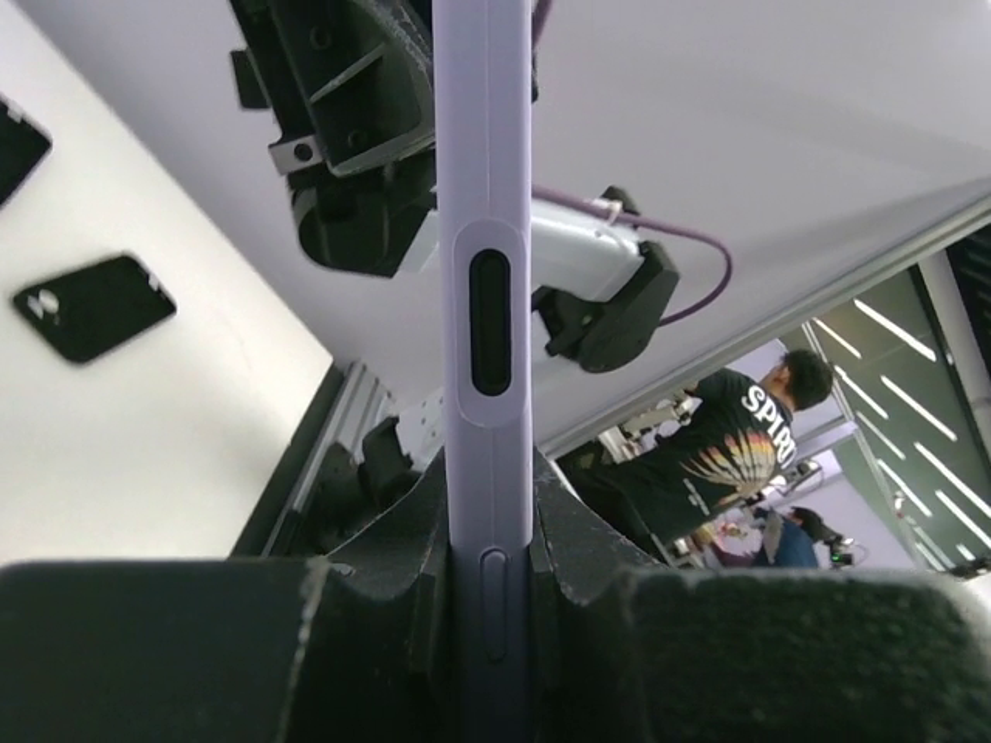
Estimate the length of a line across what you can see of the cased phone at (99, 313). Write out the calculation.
Actual size ≈ 7.6 cm
Edges: (75, 271), (117, 345)
Apparent size = √((117 - 75)² + (345 - 271)²) = 85 px
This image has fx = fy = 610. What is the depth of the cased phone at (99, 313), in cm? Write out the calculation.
Depth = focal length × actual size / apparent size = 610 × 7.6 / 85 = 54.5 cm
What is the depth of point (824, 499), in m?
3.535
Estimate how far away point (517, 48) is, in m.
0.075
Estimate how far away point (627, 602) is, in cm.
3.6
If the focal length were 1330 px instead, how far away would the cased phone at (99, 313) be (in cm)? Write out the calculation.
Depth = focal length × actual size / apparent size = 1330 × 7.6 / 85 = 118.9 cm
